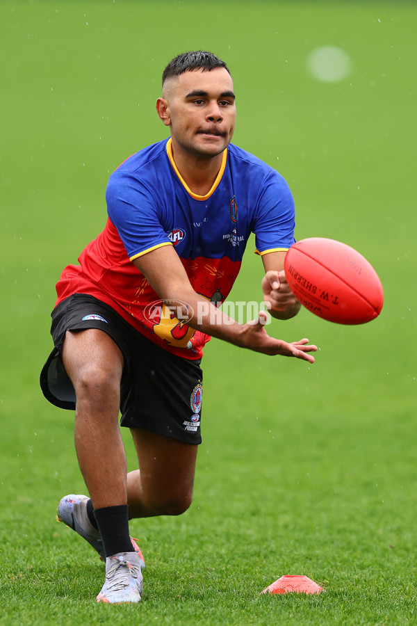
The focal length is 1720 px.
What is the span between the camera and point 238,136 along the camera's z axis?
51125mm

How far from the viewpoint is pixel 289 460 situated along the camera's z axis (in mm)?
15711

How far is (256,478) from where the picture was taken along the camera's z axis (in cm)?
1463

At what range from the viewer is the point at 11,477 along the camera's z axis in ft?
45.8

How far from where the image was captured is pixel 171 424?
9.03m

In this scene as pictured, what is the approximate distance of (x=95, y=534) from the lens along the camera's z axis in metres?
9.47

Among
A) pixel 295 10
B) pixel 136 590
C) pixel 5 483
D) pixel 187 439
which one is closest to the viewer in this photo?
pixel 136 590

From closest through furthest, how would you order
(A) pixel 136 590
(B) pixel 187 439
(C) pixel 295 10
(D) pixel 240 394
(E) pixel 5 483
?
(A) pixel 136 590, (B) pixel 187 439, (E) pixel 5 483, (D) pixel 240 394, (C) pixel 295 10

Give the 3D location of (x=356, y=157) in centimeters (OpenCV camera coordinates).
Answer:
(433, -454, 5019)

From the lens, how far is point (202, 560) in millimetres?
9852

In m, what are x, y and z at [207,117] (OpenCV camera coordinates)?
(0.00, -0.93, 8.16)

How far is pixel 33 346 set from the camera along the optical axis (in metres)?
23.2

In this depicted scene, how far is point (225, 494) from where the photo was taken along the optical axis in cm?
1363

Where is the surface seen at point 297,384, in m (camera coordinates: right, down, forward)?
(1.12, 0.90, 21.62)

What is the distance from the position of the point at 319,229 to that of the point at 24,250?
786cm

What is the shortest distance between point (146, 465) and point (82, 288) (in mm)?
1076

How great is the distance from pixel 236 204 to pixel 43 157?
39.1 meters

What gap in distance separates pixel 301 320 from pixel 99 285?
18826 millimetres

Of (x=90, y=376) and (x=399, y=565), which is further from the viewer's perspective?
(x=399, y=565)

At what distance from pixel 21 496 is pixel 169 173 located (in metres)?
5.14

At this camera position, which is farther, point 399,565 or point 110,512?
point 399,565

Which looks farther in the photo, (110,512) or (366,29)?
(366,29)

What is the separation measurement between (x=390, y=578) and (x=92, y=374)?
2271 mm
